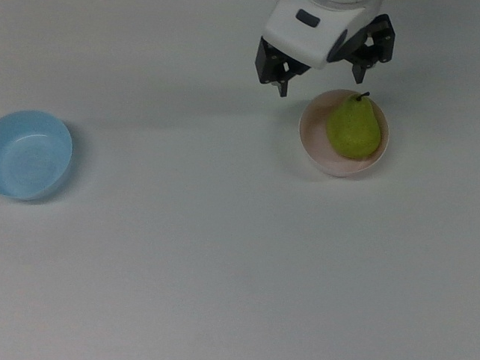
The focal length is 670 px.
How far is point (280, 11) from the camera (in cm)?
58.8
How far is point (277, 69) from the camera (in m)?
0.73
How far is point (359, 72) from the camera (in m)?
0.77
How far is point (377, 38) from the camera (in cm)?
71.2
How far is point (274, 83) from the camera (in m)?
0.75
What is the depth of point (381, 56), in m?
0.74
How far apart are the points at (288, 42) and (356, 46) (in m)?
0.11
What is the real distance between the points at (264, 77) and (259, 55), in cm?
2.6
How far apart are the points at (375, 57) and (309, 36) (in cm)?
18.8
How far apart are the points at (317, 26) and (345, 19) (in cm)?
2.5
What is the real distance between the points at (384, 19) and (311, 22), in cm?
15.1
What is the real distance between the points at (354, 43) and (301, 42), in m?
0.10
